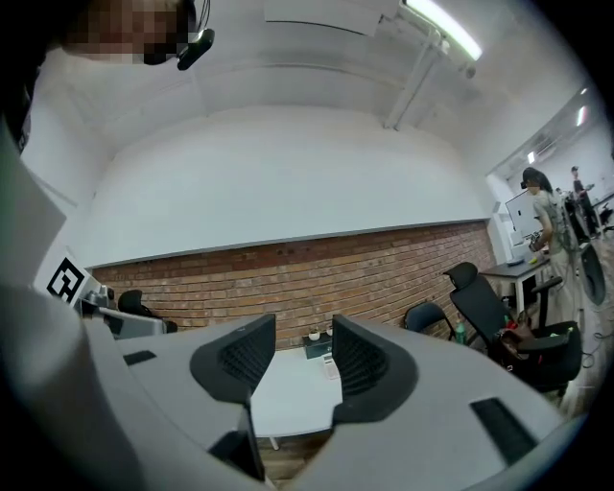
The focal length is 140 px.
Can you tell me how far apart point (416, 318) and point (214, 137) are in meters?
2.328

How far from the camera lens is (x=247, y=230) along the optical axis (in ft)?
2.810

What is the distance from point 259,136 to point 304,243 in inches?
42.09

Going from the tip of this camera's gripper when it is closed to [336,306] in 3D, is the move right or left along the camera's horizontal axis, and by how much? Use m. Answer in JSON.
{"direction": "right", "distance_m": 0.205}

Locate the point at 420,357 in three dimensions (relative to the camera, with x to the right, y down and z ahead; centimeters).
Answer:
(4.8, 4.8, 4.2)

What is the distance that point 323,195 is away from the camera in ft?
3.224

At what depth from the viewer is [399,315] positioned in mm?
920

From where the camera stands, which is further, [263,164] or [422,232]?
[422,232]

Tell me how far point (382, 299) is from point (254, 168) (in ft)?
4.484

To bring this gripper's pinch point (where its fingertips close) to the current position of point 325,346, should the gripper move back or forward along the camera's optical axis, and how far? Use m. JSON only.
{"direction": "forward", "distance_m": 0.561}

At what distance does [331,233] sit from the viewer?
2.996 feet

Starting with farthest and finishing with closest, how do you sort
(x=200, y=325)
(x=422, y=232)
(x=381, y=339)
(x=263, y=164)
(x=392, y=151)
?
(x=392, y=151) → (x=422, y=232) → (x=263, y=164) → (x=200, y=325) → (x=381, y=339)

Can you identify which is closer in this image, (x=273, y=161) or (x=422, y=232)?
(x=273, y=161)

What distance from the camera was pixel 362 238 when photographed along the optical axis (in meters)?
1.078

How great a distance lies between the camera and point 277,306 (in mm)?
874

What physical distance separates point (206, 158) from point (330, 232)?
1203mm

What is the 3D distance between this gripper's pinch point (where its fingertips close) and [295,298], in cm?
85.4

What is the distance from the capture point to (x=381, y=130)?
1388 mm

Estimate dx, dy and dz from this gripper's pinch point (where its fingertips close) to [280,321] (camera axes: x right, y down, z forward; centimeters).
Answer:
(-15.7, 44.7, 74.0)

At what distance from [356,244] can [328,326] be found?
0.616m

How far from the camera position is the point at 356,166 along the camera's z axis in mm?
1114

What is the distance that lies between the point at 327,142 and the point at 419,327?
170.7 cm

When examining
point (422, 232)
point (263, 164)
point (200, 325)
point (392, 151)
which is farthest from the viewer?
point (392, 151)

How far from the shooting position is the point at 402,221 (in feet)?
3.281

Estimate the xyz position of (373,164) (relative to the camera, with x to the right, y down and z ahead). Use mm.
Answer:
(607, -710, 1151)

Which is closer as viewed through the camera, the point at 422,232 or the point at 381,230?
the point at 381,230

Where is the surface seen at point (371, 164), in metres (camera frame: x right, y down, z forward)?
(0.587, -0.706, 1.148)
